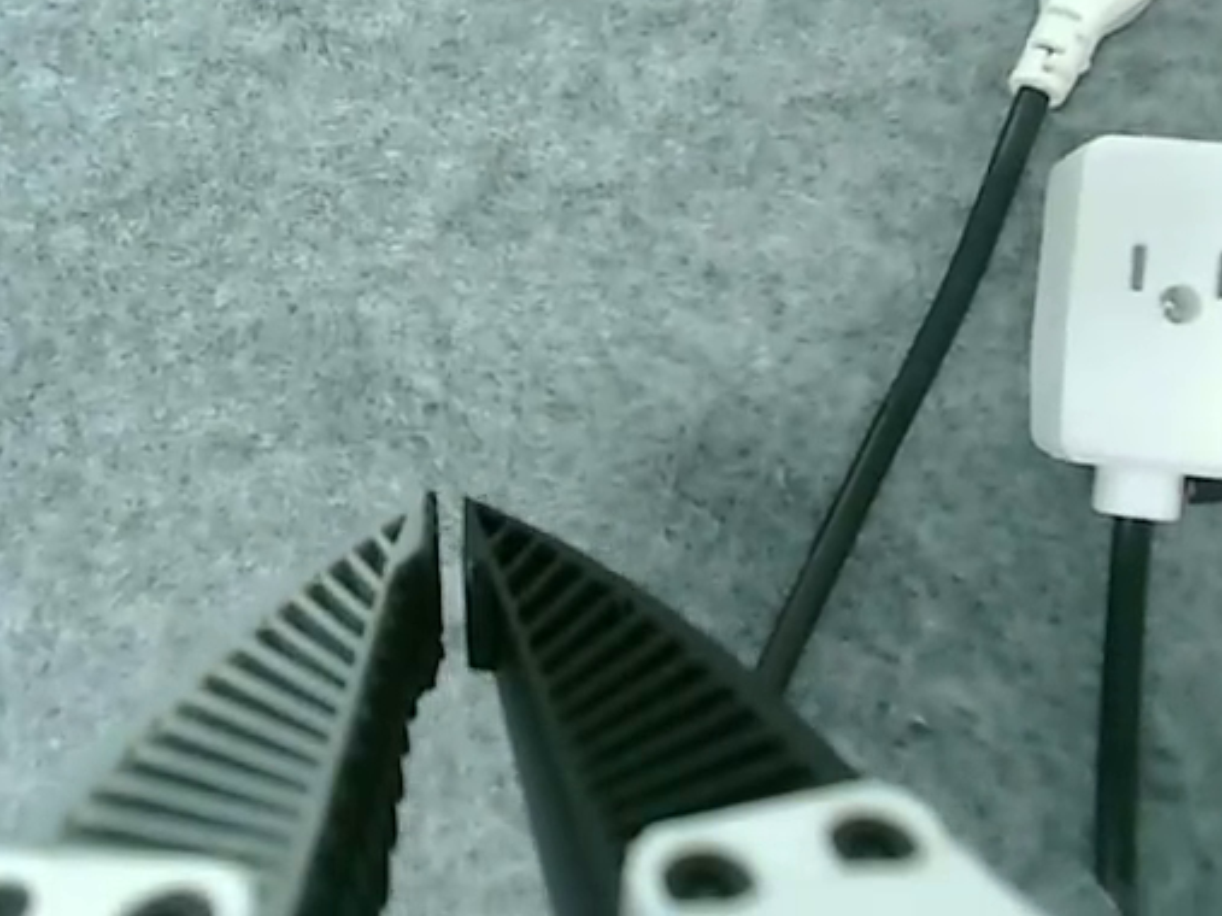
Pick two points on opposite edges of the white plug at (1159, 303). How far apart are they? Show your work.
Physical size ≈ 5.5 cm
Endpoints: (1141, 516), (1174, 142)
Size in the image = √((1174 − 1141)² + (516 − 142)²) = 375 px
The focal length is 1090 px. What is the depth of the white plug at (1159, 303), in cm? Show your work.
Depth = focal length × physical size ÷ size in the image = 1090 × 5.5 ÷ 375 = 16.0 cm
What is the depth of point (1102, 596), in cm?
17.2
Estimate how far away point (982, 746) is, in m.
0.17
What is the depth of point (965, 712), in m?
0.17
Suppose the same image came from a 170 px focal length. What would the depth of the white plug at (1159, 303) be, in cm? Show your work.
Depth = focal length × physical size ÷ size in the image = 170 × 5.5 ÷ 375 = 2.5 cm
